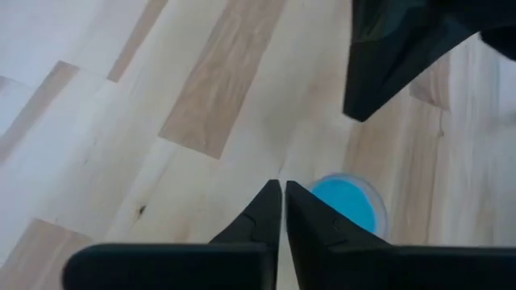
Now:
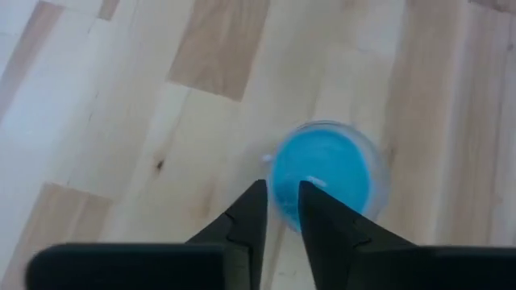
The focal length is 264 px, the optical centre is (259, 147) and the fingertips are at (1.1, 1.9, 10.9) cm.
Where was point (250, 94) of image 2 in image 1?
[228, 153]
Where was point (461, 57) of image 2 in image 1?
[403, 138]
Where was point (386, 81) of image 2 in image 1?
[342, 150]
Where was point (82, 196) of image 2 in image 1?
[66, 234]
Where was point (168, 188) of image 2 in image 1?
[146, 230]
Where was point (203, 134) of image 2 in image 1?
[183, 185]
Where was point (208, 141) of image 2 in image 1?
[187, 191]
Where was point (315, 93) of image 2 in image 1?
[284, 154]
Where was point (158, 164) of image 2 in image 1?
[140, 209]
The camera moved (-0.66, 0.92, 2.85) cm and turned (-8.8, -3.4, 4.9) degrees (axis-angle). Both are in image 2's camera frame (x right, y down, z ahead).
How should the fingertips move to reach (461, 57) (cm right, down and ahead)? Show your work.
Same point in image 1: (403, 138)
Lens distortion: small
With the camera's turn undone = (403, 138) rotated by (8.8, 3.4, -4.9) degrees = (424, 82)
Disparity in x = 424 - 461 = -37 px
Pixels from centre = 424 - 259 = 165 px
Depth = (focal length * move right - pixels from centre * move ahead) / disparity = (264 * (-0.66) - 165 * 2.85) / (-37) = (-174.24 - 470.25) / (-37) = -644.49 / (-37) = 17.4 cm
Right of the camera ~ 13.5 cm
Down from the camera ~ -6.0 cm
Offset = (right, down, depth) - fingertips = (13.5, -6.0, 17.4) - (1.1, 1.9, 10.9) = (12.4, -7.9, 6.5) cm
Is that point where the fingertips would close? no
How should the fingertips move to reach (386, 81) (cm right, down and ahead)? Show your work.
Same point in image 1: (342, 150)
Lens distortion: small
With the camera's turn undone = (342, 150) rotated by (8.8, 3.4, -4.9) degrees = (359, 101)
Disparity in x = 359 - 386 = -27 px
Pixels from centre = 359 - 259 = 100 px
Depth = (focal length * move right - pixels from centre * move ahead) / disparity = (264 * (-0.66) - 100 * 2.85) / (-27) = (-174.24 - 285) / (-27) = -459.24 / (-27) = 17.0 cm
Right of the camera = (x - centre x) * depth / focal length = (386 - 259) * 17.0 / 264 = 8.2 cm
Down from the camera = (y - centre y) * depth / focal length = (81 - 147) * 17.0 / 264 = -4.2 cm
Offset = (right, down, depth) - fingertips = (8.2, -4.2, 17.0) - (1.1, 1.9, 10.9) = (7.1, -6.1, 6.1) cm
Is that point where the fingertips would close? no
